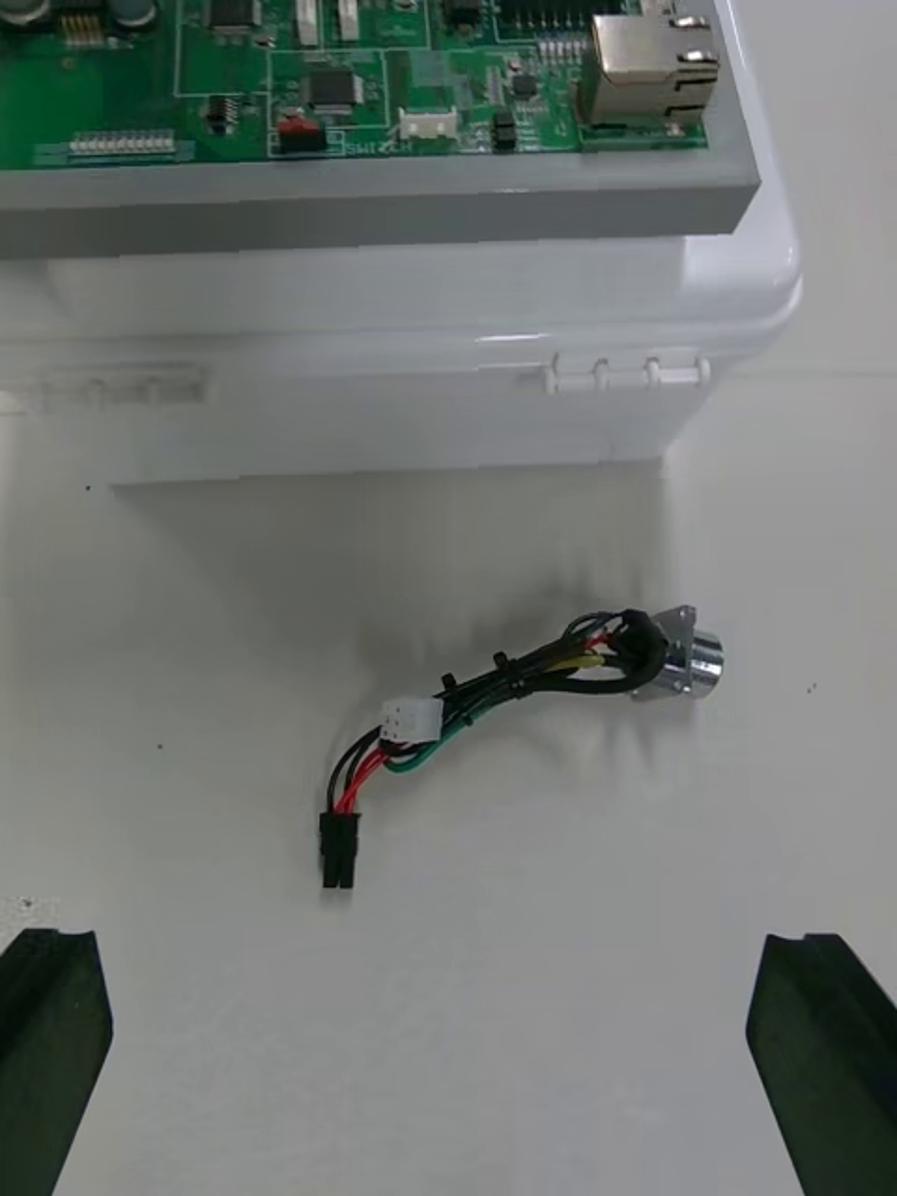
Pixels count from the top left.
- depth at the board: 15.9 centimeters.
- estimated width of the small black plug seen at <337, 836>: 1.3 centimeters.
- camera depth of the small black plug seen at <337, 836>: 25.8 centimeters.
- the white connector block seen at <397, 720> width across: 1.5 centimeters.
- the small black plug seen at <337, 836> measured length: 2.5 centimeters.
